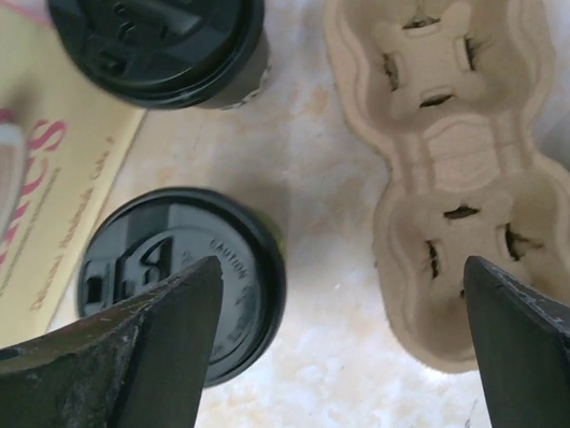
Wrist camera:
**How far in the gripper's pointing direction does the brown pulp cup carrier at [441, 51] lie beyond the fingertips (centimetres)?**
15.6 centimetres

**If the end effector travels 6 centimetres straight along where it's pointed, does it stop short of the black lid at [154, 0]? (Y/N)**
Y

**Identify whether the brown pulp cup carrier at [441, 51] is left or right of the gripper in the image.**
right

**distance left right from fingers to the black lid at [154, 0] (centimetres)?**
7.8 centimetres to the left

